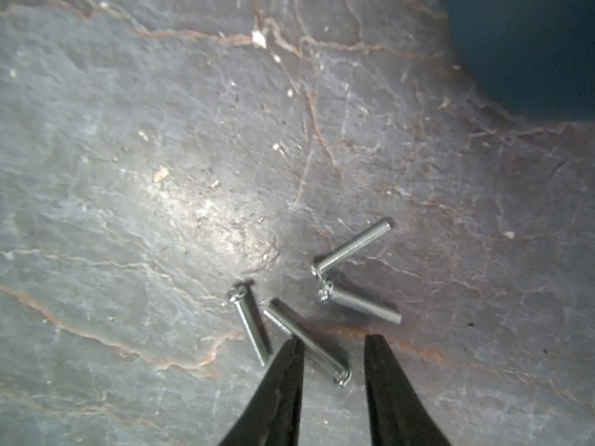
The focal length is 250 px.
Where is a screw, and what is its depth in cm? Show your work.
Position in the image: (336, 366)
Endpoints: (269, 304), (349, 380)
Span in pixels = sqrt((349 - 269)**2 + (380 - 304)**2) = 110 px
Real span ~ 4.7 cm
Depth = focal length * real span / span in pixels = 250 * 4.7 / 110 = 10.7 cm
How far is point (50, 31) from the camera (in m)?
0.080
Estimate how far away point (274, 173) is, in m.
0.091
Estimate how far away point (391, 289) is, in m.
0.102
